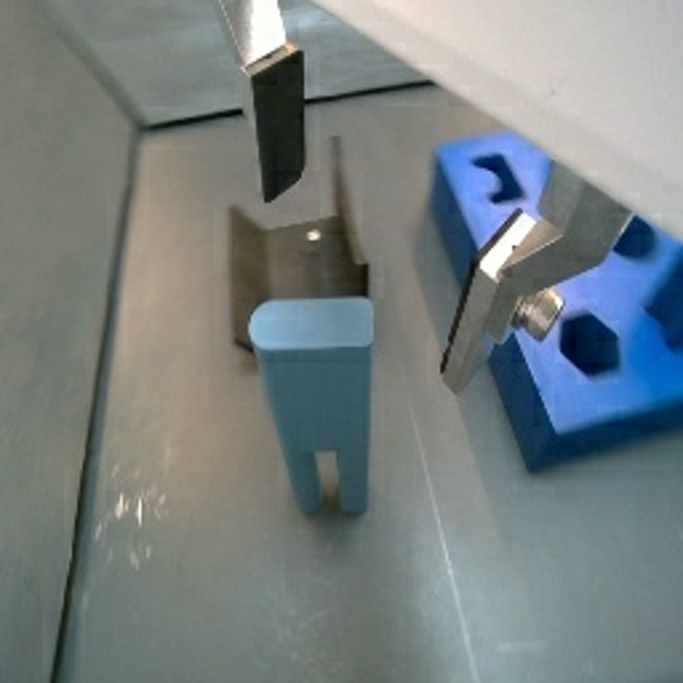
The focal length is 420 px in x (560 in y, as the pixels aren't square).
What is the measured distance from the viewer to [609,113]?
61 mm

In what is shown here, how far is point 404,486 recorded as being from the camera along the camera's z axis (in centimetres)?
29.8

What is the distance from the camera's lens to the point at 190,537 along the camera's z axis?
11.38 inches

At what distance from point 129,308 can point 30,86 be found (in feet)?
0.692

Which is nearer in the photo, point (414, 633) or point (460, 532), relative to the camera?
point (414, 633)

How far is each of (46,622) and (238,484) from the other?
0.130 metres

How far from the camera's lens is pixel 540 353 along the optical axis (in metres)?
0.283

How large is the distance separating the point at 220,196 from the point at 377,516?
0.999ft

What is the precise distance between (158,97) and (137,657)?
1.494 feet

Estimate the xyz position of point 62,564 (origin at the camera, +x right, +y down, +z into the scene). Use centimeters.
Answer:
(-17.9, 10.9, 27.3)

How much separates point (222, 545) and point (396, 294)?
0.212 m

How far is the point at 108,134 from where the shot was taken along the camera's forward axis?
0.468 meters

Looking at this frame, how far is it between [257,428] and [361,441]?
12.4 centimetres

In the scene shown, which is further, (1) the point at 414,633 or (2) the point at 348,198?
(2) the point at 348,198

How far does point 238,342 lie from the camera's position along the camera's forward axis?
0.320 metres

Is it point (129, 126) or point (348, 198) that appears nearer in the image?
point (348, 198)

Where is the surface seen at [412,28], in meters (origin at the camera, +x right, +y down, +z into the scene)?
(0.015, -0.045, 0.078)

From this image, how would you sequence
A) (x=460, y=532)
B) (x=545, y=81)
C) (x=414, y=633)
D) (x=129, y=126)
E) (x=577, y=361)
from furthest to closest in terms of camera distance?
(x=129, y=126)
(x=577, y=361)
(x=460, y=532)
(x=414, y=633)
(x=545, y=81)

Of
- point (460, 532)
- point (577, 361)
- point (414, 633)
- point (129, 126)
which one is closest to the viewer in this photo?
point (414, 633)

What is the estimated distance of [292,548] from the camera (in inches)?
11.14

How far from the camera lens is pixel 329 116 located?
507 millimetres

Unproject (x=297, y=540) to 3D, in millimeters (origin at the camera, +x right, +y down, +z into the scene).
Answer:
(-25, 101, 285)

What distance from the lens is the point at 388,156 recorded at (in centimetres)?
46.7
